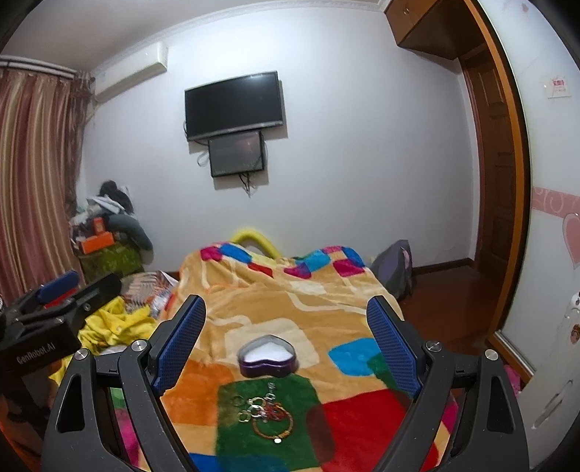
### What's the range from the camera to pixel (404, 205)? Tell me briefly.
The distance from the camera to pixel (404, 205) is 1622 mm.

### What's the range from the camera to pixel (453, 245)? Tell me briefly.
The distance from the camera to pixel (453, 245) is 1715 mm.

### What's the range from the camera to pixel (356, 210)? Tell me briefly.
The distance from the camera to pixel (356, 210) is 1639 mm.

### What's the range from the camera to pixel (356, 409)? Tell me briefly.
The distance from the camera to pixel (356, 409) is 233 mm.

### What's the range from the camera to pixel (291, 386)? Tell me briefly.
The distance from the camera to pixel (291, 386) is 297 mm.

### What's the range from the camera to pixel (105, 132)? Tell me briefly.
The distance from the camera to pixel (105, 132) is 1455 mm.

